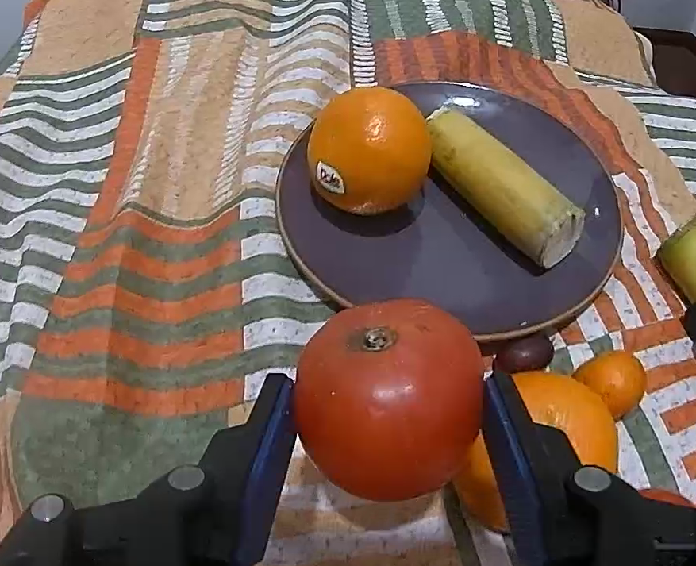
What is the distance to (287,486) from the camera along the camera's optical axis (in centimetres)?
17.9

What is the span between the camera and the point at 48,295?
8.62 inches

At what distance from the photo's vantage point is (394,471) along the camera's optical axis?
0.10 metres

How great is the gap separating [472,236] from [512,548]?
0.15 meters

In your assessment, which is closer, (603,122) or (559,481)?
(559,481)

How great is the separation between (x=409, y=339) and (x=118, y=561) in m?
0.07

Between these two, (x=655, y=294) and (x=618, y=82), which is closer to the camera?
(x=655, y=294)

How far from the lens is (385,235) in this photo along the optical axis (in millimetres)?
248

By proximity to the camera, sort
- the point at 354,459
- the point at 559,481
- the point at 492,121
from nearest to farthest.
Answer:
the point at 559,481 → the point at 354,459 → the point at 492,121

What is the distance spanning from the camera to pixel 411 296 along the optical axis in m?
0.23

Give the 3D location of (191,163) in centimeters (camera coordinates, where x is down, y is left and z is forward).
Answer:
(-7.3, 9.9, 28.8)

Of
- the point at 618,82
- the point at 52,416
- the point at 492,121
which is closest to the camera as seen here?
the point at 52,416

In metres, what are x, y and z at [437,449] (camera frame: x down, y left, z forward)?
(0.035, -0.018, 0.098)

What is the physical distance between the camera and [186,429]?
197mm

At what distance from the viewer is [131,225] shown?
0.24 metres

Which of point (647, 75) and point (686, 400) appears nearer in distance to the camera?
point (686, 400)

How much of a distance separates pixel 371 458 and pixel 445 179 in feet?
0.67

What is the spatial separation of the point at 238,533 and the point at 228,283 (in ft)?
0.57

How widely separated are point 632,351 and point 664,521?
0.550ft

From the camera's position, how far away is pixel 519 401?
0.324 feet

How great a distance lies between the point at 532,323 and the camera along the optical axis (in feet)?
0.68

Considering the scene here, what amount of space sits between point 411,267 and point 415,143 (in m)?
0.06

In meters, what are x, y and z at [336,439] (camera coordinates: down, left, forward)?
(0.032, 0.003, 0.098)
